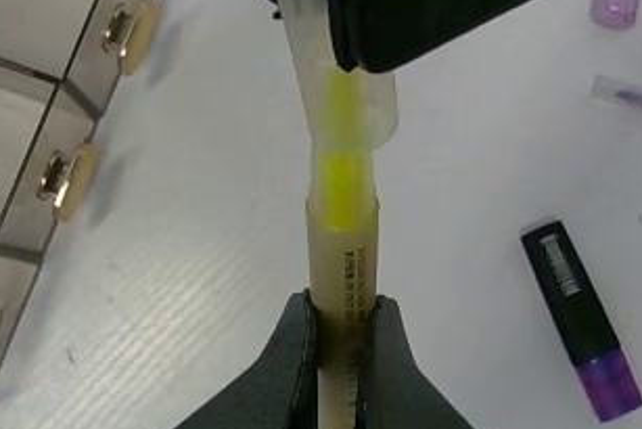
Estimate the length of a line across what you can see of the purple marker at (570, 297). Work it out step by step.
Actual span ≈ 10.4 cm
Opposite edges: (538, 229), (624, 413)
Span in the image = sqrt((624 - 538)^2 + (413 - 229)^2) = 203 px
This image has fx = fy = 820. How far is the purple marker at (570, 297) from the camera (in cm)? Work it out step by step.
Depth = focal length * actual span / span in the image = 820 * 10.4 / 203 = 42.0 cm
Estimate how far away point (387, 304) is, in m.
0.14
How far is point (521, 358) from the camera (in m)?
0.43
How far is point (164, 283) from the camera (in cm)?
42.2
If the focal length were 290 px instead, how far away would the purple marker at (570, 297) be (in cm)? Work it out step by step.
Depth = focal length * actual span / span in the image = 290 * 10.4 / 203 = 14.9 cm
